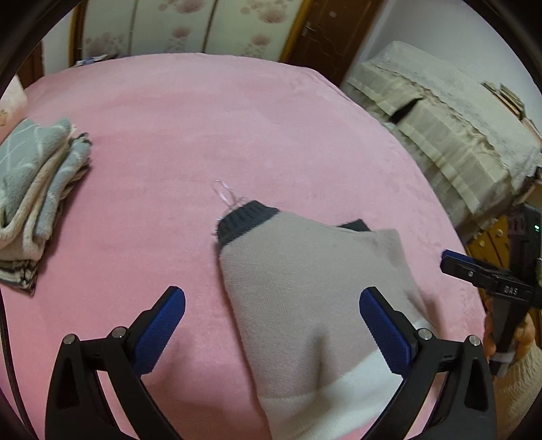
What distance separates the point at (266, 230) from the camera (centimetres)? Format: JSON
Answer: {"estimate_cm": 20.1}
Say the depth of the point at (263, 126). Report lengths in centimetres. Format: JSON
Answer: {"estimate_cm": 39.8}
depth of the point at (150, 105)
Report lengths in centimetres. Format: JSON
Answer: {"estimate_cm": 36.6}
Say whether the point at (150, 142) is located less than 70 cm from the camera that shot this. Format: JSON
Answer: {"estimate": true}
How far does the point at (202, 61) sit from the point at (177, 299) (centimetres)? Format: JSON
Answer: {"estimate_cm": 104.1}
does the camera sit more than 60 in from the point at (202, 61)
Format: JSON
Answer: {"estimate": false}
